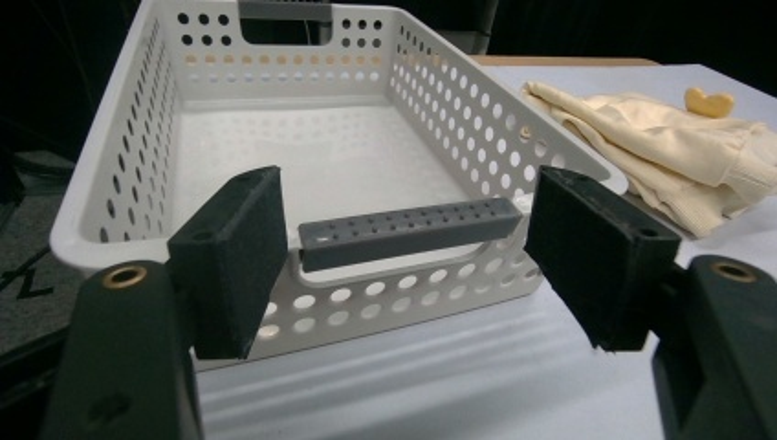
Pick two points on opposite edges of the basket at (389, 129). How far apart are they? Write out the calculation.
Actual size ~ 23.8 cm
Edge pixels: (112, 75), (534, 291)
Size in the image = sqrt((534 - 112)**2 + (291 - 75)**2) = 474 px
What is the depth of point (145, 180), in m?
0.190
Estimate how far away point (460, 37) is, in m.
1.785
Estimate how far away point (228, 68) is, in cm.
33.9
